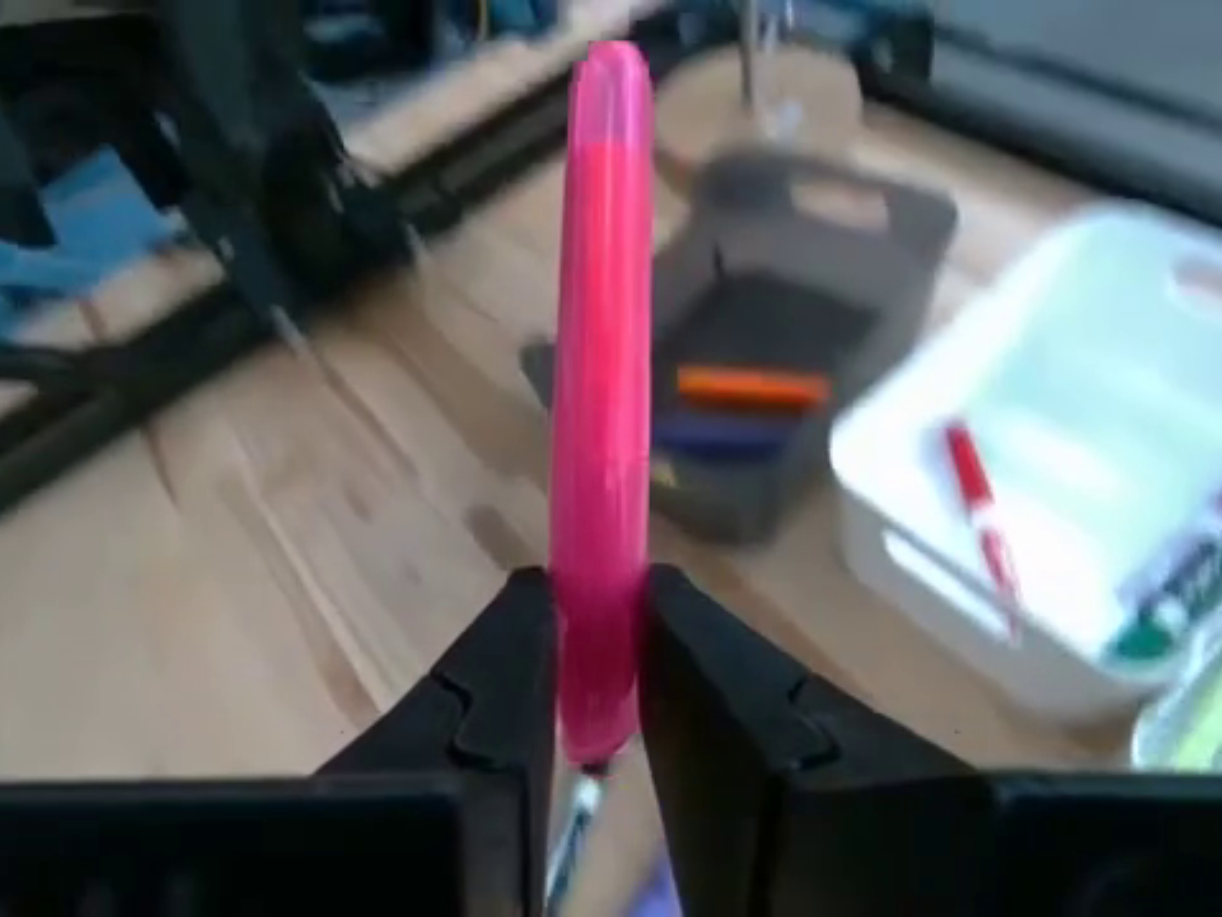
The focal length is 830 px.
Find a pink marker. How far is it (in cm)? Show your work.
Pixel: (604, 306)
Edges: (554, 401), (648, 403)
Span in the image = √((648 − 554)² + (403 − 401)²) = 94 px
Physical span ≈ 1.1 cm
Distance from the camera = focal length × physical span / span in the image = 830 × 1.1 / 94 = 9.7 cm
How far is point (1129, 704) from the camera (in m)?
0.275
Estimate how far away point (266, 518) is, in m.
0.486
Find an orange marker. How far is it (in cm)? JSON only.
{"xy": [706, 383], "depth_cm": 45.1}
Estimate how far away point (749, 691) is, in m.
0.071
